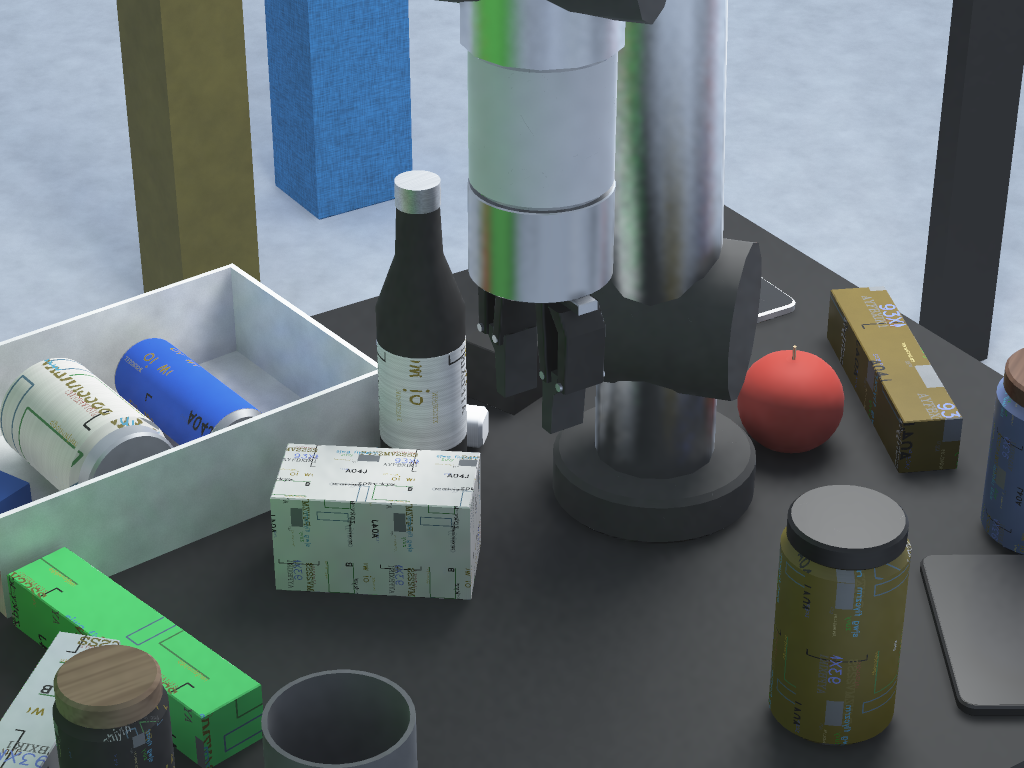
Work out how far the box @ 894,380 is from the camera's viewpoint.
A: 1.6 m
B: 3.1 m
A

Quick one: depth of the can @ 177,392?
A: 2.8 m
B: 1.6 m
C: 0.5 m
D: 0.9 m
B

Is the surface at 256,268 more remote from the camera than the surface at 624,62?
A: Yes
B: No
A

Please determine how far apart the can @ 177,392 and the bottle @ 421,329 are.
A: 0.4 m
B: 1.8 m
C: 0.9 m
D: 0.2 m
D

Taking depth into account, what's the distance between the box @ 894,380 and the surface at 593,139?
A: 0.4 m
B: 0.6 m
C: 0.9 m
B

